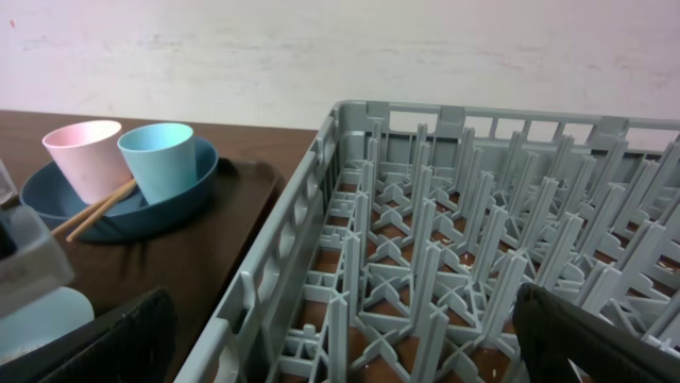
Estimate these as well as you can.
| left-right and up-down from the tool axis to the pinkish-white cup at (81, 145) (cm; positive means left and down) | (26.5, 3.3) |
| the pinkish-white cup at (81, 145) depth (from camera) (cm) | 35.1 |
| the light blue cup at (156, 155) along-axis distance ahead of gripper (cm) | 25.6 |
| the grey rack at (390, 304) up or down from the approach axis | down |
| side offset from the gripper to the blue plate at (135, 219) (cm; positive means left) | 19.9 |
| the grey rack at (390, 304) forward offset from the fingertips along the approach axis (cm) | 14.9 |
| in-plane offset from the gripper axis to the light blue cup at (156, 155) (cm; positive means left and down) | (18.4, 4.1) |
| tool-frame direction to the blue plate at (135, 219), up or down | down |
